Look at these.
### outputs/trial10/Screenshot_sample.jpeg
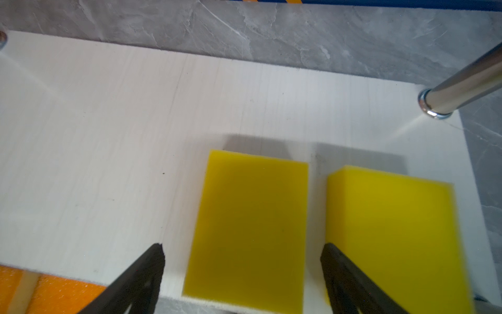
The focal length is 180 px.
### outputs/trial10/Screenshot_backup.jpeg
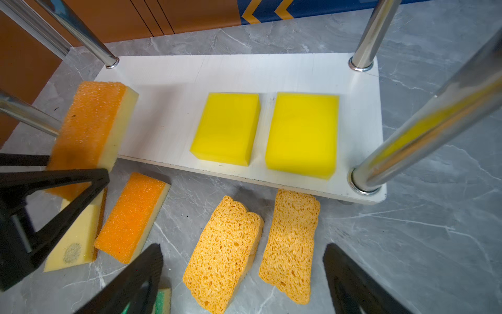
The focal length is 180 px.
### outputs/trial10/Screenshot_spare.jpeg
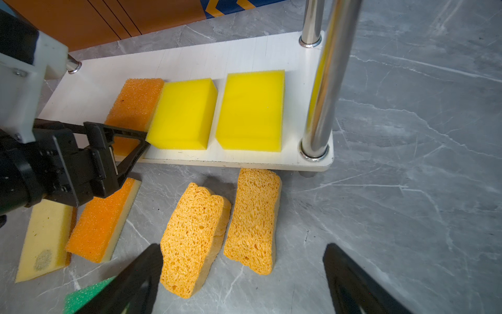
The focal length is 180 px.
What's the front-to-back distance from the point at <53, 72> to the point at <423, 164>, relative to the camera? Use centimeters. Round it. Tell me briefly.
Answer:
Close to 6 centimetres.
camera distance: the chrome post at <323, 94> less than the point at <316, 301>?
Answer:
Yes
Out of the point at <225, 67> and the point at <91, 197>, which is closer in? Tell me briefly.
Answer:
The point at <91, 197> is closer to the camera.
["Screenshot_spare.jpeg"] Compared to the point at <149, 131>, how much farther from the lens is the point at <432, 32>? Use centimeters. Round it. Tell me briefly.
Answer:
My estimate is 7 centimetres.
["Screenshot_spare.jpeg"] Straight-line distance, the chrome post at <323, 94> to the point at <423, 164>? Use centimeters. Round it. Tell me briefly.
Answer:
Around 21 centimetres, point to point.
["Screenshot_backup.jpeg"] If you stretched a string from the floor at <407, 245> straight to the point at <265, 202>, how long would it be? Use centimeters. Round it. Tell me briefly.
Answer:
17 centimetres
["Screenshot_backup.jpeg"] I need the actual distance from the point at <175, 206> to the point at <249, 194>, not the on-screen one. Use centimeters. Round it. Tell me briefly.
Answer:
Around 12 centimetres, point to point.
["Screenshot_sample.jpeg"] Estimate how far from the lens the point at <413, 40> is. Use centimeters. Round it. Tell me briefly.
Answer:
Roughly 28 centimetres from the viewpoint.
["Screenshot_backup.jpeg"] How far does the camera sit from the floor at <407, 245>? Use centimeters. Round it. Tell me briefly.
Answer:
The depth is 21 centimetres.
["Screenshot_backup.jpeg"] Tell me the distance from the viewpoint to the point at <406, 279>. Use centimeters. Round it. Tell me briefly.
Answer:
Estimated at 20 centimetres.
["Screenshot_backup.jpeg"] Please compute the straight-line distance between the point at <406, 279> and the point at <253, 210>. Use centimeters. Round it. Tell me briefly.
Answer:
Just about 19 centimetres.
